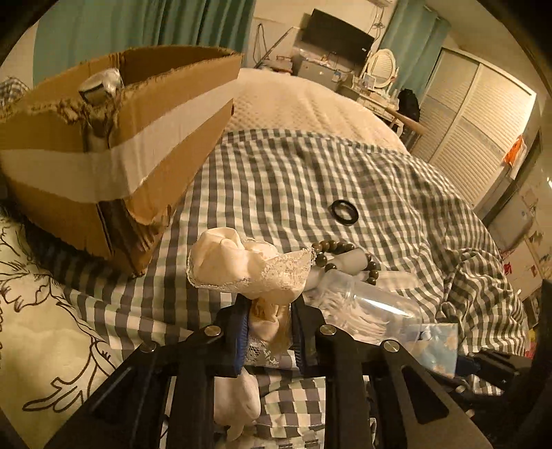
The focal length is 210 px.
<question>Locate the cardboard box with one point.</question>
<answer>(114, 149)</answer>
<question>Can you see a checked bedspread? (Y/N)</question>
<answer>Y</answer>
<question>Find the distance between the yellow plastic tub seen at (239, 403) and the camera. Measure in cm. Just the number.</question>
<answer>no yellow plastic tub in view</answer>
